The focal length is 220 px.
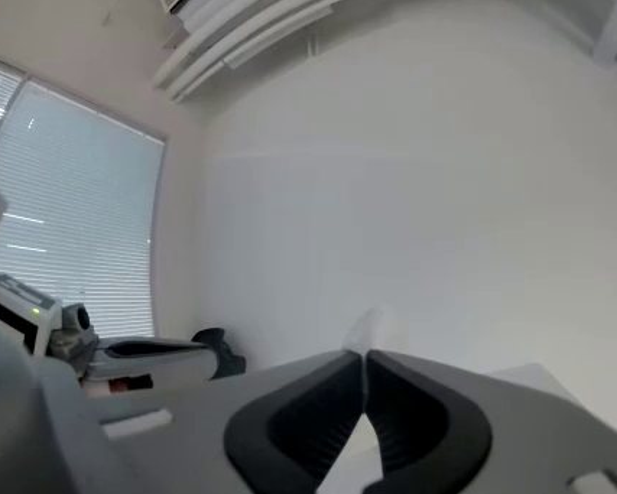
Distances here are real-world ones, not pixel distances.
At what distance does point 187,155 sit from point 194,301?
1.028 meters

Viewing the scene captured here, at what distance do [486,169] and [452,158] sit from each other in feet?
0.438

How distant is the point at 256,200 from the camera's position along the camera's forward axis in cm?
119.0

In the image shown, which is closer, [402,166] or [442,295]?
[442,295]

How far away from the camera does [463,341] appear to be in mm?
584

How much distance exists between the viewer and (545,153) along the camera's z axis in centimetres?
45.7

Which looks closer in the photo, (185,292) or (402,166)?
(402,166)

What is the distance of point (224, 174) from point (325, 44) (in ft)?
3.481

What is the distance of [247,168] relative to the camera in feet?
4.179

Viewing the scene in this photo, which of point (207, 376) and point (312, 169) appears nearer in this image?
point (207, 376)

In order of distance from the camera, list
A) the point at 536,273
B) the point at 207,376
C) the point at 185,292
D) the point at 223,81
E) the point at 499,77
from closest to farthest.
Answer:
the point at 207,376, the point at 536,273, the point at 499,77, the point at 185,292, the point at 223,81

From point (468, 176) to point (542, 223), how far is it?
316 millimetres

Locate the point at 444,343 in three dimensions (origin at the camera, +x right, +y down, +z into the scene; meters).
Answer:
(0.454, 0.343, 0.620)

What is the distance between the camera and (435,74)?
0.719 meters

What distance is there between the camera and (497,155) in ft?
1.854

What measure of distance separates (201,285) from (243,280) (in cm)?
41.5

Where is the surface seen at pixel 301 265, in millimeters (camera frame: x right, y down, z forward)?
(-33, 80, 980)

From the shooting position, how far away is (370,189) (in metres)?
0.835

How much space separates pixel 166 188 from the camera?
139.0 cm

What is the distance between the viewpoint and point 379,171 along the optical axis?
823 mm

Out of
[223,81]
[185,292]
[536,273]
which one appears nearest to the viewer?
[536,273]

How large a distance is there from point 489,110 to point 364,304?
938 mm

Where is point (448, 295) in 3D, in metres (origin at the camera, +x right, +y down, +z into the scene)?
(0.470, 0.171, 0.632)
